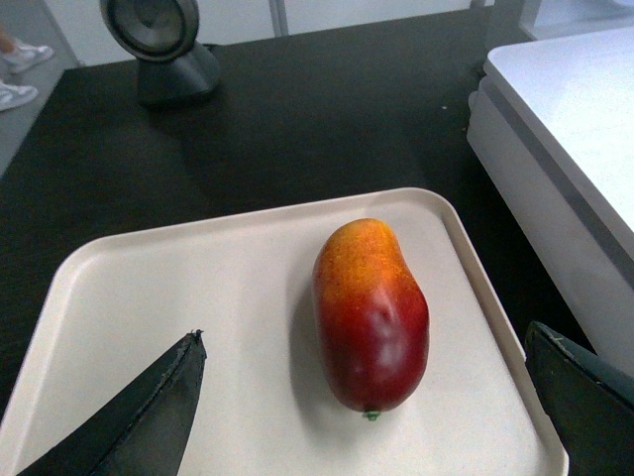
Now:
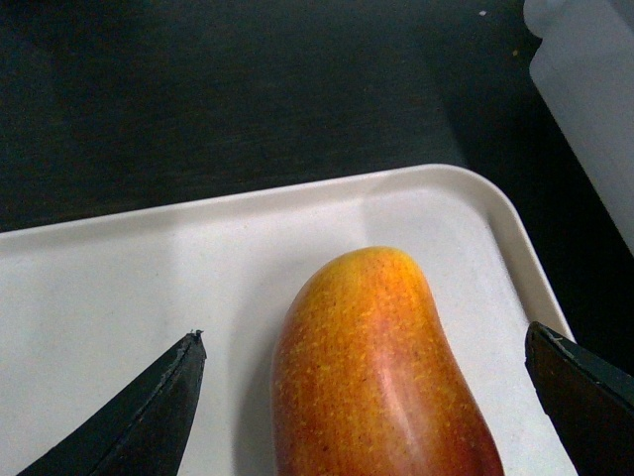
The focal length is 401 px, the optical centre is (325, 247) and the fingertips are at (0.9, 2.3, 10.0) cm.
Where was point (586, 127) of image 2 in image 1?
[498, 171]
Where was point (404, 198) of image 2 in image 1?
[390, 208]
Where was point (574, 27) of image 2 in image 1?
[480, 114]
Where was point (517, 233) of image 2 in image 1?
[459, 228]
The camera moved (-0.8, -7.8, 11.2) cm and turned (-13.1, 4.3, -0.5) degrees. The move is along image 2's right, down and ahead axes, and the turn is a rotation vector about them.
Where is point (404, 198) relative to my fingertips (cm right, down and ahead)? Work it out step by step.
In image 1: (390, 208)
Lens distortion: small
With the camera's turn undone = (390, 208) rotated by (13.1, -4.3, 0.5) degrees = (363, 113)
Disparity in y = 113 - 198 = -85 px
Pixels from centre = 113 - 247 = -134 px
Depth = (focal length · move down - pixels from centre · move ahead) / disparity = (401 · (-7.8) - (-134) · 11.2) / (-85) = (-3127.8 - (-1500.8)) / (-85) = -1627 / (-85) = 19.1 cm
Right of the camera = (x - centre x) · depth / focal length = (404 - 325) · 19.1 / 401 = 3.8 cm
Down from the camera = (y - centre y) · depth / focal length = (198 - 247) · 19.1 / 401 = -2.3 cm
From the fingertips = (right, down, depth) - fingertips = (3.8, -2.3, 19.1) - (0.9, 2.3, 10.0) = (2.9, -4.6, 9.1) cm
Would closing now pinch that exact spot? no
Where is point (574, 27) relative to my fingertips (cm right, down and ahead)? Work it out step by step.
In image 1: (480, 114)
Lens distortion: small
With the camera's turn undone = (480, 114) rotated by (13.1, -4.3, 0.5) degrees = (463, 9)
Disparity in x = 463 - 574 = -111 px
Pixels from centre = 463 - 325 = 138 px
Depth = (focal length · move right - pixels from centre · move ahead) / disparity = (401 · (-0.8) - 138 · 11.2) / (-111) = (-320.8 - 1545.6) / (-111) = -1866.4 / (-111) = 16.8 cm
Right of the camera ≈ 10.6 cm
Down from the camera ≈ -9.4 cm
From the fingertips = (right, down, depth) - fingertips = (10.6, -9.4, 16.8) - (0.9, 2.3, 10.0) = (9.7, -11.7, 6.8) cm
Would closing now pinch that exact spot? no
